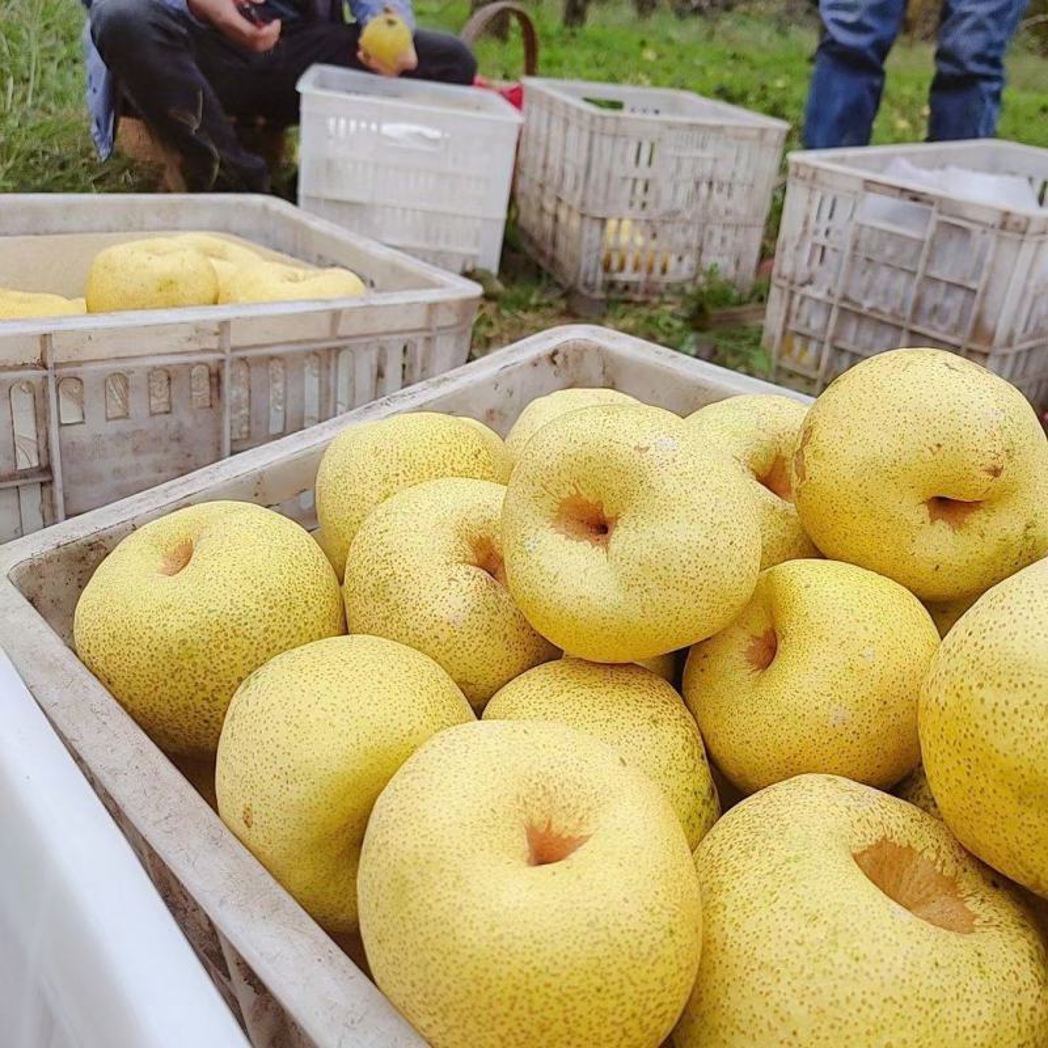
0.48 m: is the white plastic crate at 642,186 wider than that? (yes/no) no
